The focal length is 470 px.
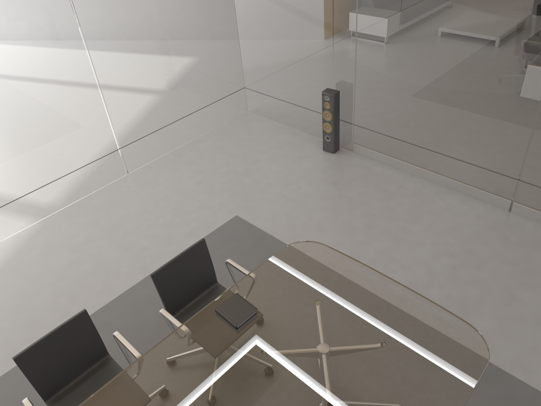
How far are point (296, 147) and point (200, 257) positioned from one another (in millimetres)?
2640

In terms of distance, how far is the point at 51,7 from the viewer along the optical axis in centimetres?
402

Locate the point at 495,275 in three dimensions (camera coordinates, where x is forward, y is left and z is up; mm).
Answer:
(3623, -1743, -558)

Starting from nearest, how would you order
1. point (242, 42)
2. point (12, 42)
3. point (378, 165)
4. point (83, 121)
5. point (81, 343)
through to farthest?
point (81, 343) < point (12, 42) < point (83, 121) < point (378, 165) < point (242, 42)

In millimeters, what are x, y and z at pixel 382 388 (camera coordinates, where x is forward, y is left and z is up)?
(2194, -526, -870)

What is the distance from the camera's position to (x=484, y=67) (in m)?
3.72

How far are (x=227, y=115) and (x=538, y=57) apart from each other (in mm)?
3590

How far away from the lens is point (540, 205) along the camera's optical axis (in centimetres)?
396

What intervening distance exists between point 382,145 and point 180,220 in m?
2.19

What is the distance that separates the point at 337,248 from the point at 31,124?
297 centimetres

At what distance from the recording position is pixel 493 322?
3.29 meters

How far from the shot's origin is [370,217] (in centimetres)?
429

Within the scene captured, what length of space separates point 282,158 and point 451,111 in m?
1.85

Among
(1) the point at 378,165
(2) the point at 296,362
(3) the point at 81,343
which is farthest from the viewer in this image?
(1) the point at 378,165

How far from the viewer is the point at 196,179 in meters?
5.03

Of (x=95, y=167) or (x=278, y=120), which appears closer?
(x=95, y=167)

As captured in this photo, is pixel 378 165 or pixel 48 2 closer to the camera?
pixel 48 2

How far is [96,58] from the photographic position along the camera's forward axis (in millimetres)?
4467

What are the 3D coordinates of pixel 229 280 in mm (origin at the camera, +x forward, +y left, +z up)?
(3811, 333, -630)

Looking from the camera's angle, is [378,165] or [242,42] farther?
[242,42]

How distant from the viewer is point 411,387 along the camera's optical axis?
7.17ft

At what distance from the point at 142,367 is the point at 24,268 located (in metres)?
2.32

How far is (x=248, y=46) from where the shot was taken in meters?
5.57
